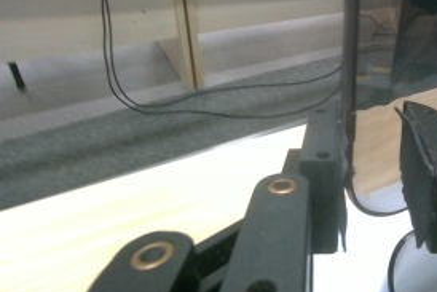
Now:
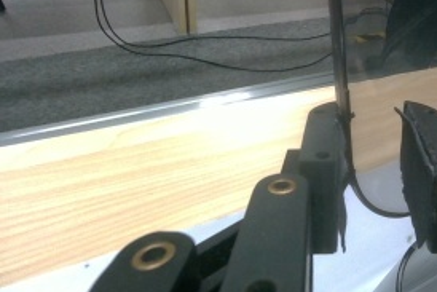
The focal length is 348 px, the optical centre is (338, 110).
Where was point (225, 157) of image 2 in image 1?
[234, 195]
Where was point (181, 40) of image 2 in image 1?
[189, 96]
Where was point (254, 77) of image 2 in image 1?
[262, 123]
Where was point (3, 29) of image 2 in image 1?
[23, 105]
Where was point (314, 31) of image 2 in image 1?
[317, 72]
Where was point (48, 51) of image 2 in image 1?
[65, 121]
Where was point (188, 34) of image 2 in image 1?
[196, 89]
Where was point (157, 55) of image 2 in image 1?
[167, 112]
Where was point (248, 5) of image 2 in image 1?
[251, 56]
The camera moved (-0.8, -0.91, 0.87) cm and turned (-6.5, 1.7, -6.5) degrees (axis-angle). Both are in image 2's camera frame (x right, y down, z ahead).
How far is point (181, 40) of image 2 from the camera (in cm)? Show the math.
In image 1: (189, 96)
Lens distortion: small
Without the rotation = (189, 96) rotated by (6.5, -1.7, 6.5) degrees = (179, 38)
Disparity in x = 179 - 181 = -2 px, too small to triangulate
Estimated depth ~ 130.8 cm
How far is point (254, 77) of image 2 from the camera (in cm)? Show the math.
In image 1: (262, 123)
Lens distortion: small
Without the rotation = (262, 123) rotated by (6.5, -1.7, 6.5) degrees = (252, 74)
Disparity in y = 74 - 77 = -3 px, too small to triangulate
Estimated depth ~ 127.9 cm
